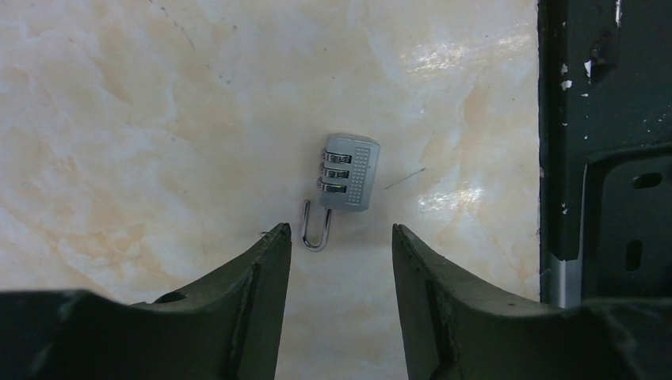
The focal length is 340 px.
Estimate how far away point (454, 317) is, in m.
0.064
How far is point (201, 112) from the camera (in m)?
0.152
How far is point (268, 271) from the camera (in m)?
0.101
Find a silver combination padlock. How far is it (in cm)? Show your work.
Position in the image: (351, 152)
Edge pixels: (318, 186), (368, 204)
Apparent span = sqrt((368 - 318)^2 + (204 - 186)^2) = 53 px
True span ≈ 2.4 cm
Depth = focal length * true span / apparent span = 340 * 2.4 / 53 = 15.4 cm
